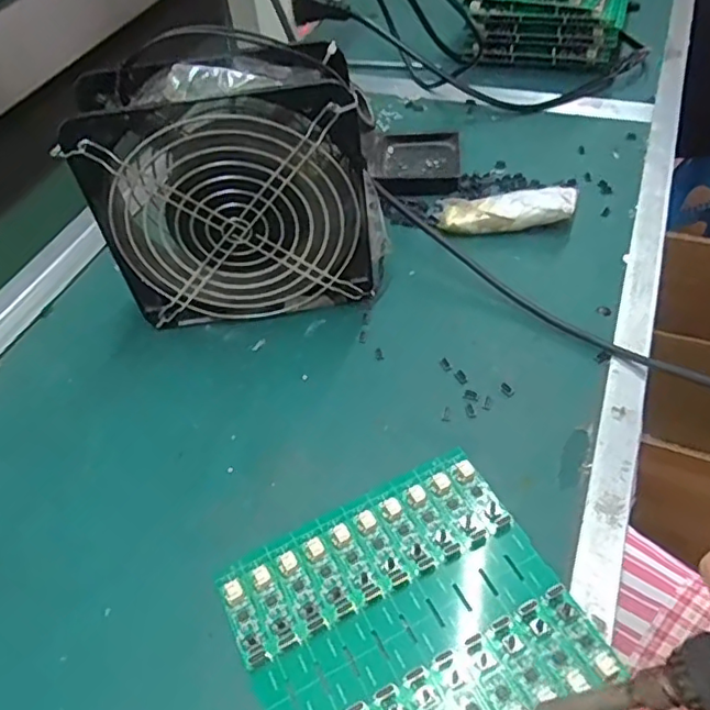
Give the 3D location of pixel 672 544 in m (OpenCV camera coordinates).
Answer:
(0.356, 0.213, 0.714)

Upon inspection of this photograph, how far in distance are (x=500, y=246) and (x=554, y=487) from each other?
0.605 feet

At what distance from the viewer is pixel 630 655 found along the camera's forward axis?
43.2 centimetres

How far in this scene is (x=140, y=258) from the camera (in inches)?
14.71

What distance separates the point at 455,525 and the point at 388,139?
344 mm

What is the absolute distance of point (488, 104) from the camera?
1.831 feet

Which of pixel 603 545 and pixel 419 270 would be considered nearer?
pixel 603 545

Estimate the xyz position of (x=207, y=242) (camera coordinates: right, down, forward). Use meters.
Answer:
(-0.086, -0.065, 0.369)

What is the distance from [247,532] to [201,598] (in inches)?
1.47

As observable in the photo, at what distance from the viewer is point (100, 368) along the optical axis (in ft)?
1.31

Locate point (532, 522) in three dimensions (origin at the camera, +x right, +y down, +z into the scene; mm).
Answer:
(86, 81, 308)

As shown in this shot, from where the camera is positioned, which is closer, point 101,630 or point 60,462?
point 101,630

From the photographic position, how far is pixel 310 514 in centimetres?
32.6

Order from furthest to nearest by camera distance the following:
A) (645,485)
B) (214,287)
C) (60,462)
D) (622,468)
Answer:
(645,485) > (214,287) > (60,462) > (622,468)

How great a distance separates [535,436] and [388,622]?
0.13 meters

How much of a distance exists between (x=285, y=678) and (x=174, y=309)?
0.23 metres

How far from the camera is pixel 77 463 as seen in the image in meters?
0.36

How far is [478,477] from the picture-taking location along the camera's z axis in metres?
0.32

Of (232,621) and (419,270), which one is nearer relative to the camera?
(232,621)

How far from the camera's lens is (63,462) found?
1.175 ft

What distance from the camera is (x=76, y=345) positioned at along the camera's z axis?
418mm

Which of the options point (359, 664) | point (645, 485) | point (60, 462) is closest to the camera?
point (359, 664)

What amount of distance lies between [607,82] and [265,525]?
491mm
